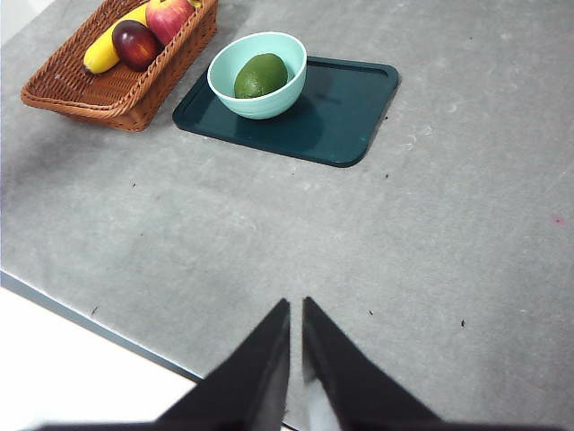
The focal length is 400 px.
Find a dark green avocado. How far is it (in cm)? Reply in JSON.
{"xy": [259, 76], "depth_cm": 46.3}
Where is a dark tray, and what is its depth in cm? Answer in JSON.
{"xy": [341, 112], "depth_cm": 48.7}
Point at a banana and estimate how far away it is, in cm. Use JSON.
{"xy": [108, 49], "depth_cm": 58.1}
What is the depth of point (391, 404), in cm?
7.0
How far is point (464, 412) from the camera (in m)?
0.301
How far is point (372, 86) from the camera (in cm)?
49.9
